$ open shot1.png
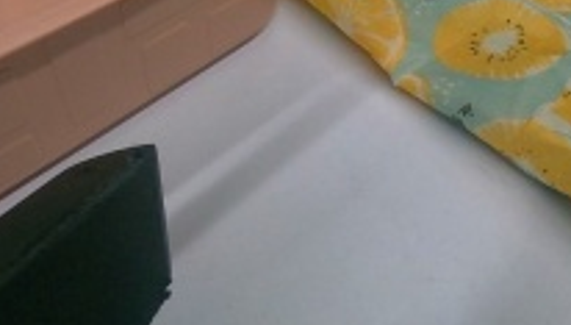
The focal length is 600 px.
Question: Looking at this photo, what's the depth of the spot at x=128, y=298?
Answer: Roughly 83 millimetres

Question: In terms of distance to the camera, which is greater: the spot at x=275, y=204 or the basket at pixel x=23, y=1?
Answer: The basket at pixel x=23, y=1

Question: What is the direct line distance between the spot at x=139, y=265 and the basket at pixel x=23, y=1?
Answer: Roughly 176 millimetres

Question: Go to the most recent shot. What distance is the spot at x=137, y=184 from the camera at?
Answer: Roughly 85 millimetres

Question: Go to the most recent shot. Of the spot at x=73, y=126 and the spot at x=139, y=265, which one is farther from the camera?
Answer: The spot at x=73, y=126

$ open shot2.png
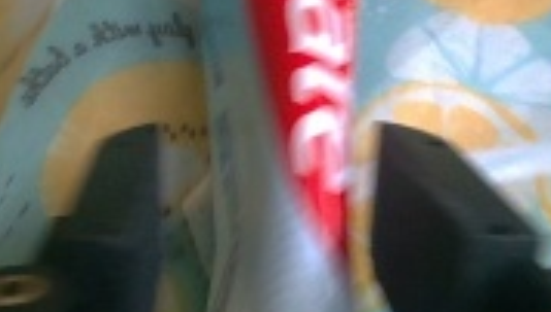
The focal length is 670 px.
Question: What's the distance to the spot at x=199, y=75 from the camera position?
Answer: Roughly 141 millimetres

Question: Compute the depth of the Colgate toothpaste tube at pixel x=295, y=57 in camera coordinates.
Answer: Roughly 90 millimetres

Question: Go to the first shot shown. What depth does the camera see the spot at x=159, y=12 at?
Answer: Roughly 177 millimetres

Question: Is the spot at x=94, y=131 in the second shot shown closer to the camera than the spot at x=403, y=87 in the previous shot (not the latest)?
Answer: Yes

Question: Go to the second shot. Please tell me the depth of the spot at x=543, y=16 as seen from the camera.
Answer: Roughly 159 millimetres

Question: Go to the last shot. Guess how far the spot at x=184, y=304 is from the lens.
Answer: Roughly 107 millimetres

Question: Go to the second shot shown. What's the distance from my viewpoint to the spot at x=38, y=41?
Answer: Roughly 136 millimetres

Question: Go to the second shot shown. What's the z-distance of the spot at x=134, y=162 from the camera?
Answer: Roughly 89 millimetres

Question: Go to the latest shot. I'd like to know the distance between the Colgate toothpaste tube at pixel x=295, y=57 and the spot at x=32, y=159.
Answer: Roughly 66 millimetres

